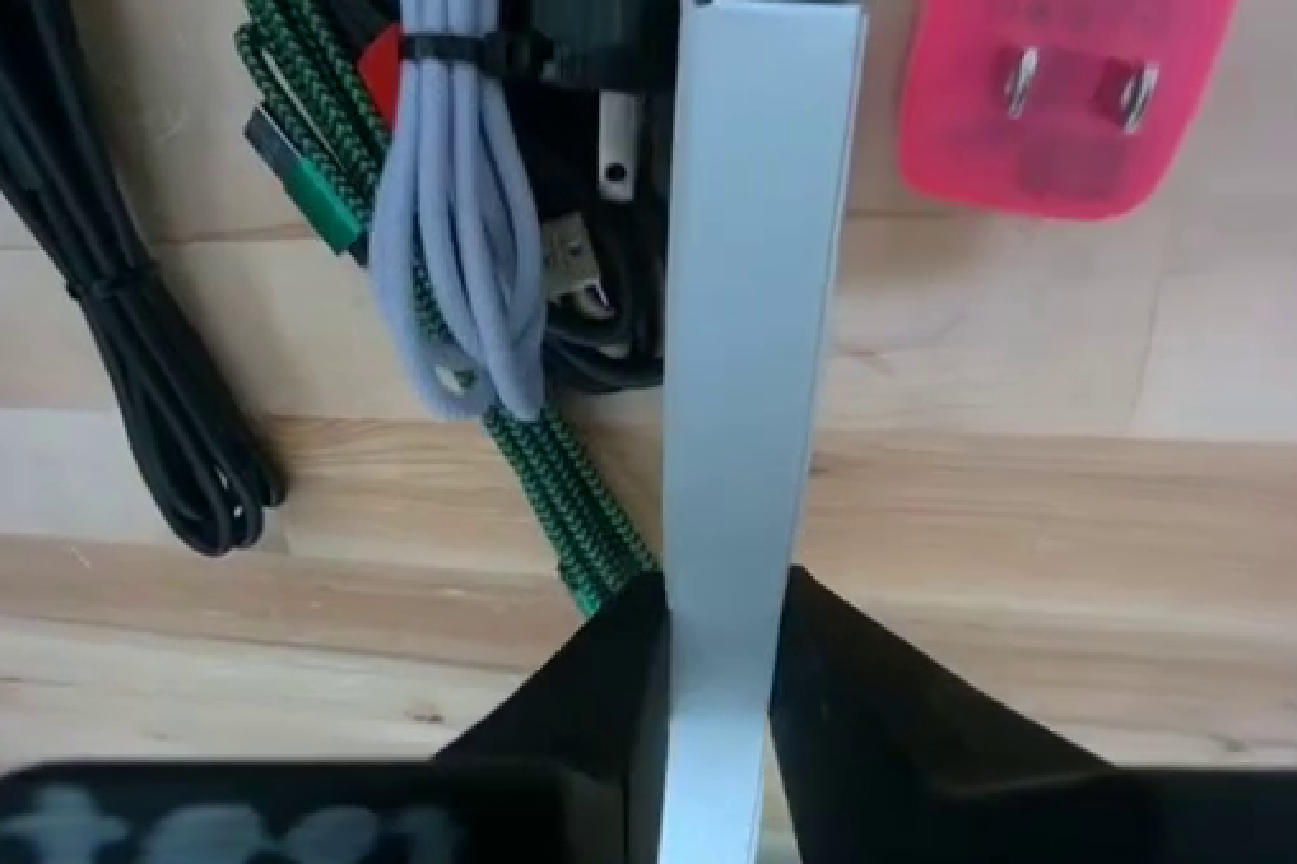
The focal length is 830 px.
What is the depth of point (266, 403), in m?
0.207
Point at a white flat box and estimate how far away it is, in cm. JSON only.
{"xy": [758, 304], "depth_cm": 7.9}
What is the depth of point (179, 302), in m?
0.197
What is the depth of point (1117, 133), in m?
0.101
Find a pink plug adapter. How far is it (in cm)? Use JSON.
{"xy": [1068, 103], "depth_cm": 10.0}
